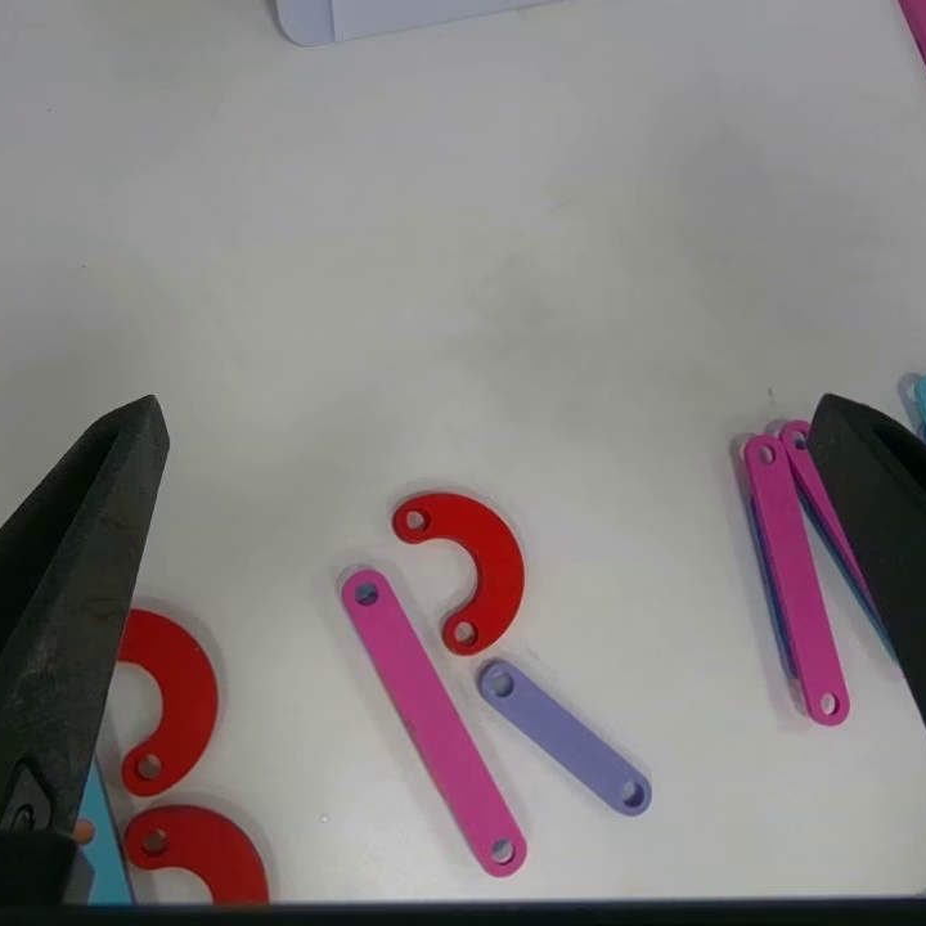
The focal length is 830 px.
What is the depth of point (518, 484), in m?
0.364
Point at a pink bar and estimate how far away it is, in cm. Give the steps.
Pixel: (377, 615)
Endpoints: (354, 573), (512, 872)
Span in the image = sqrt((512 - 354)^2 + (872 - 573)^2) = 338 px
Actual span: about 13.2 cm
Distance from the camera = focal length * actual span / span in the image = 830 * 13.2 / 338 = 32.4 cm
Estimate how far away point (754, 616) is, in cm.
37.1
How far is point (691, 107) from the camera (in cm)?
42.7
